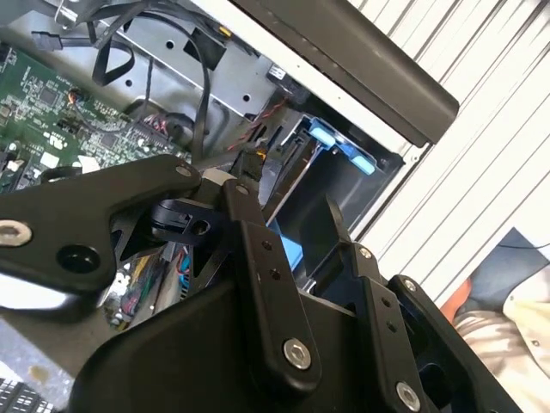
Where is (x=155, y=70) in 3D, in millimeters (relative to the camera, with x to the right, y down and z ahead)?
(-109, -124, 312)

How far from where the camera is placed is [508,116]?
1.290 ft

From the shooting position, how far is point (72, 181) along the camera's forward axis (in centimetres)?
7.9

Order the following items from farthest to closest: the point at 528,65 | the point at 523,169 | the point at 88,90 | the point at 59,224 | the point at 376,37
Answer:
the point at 523,169
the point at 528,65
the point at 88,90
the point at 376,37
the point at 59,224

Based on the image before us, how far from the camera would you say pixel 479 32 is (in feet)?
1.16

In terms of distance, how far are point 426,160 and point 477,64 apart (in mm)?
113

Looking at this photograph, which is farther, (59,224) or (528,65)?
(528,65)

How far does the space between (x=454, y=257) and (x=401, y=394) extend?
44.7cm

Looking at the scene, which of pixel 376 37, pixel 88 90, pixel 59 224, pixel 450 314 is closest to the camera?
pixel 59 224

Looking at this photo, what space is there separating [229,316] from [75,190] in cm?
4.5

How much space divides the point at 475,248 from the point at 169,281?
39.7 centimetres

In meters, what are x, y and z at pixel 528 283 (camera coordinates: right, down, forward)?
(0.524, 0.160, 0.693)

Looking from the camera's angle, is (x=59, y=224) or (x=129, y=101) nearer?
(x=59, y=224)

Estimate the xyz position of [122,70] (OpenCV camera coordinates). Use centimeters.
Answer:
(-12.4, -11.1, 27.5)

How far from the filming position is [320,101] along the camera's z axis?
0.680 feet

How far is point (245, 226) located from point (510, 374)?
0.71m

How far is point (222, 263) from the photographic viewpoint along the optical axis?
99 millimetres

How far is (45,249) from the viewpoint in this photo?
0.200 feet

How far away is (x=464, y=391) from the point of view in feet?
0.28

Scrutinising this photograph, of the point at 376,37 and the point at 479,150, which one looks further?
the point at 479,150

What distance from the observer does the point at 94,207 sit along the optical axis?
75 millimetres

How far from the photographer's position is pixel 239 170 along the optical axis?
140 mm

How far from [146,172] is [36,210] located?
0.108 ft
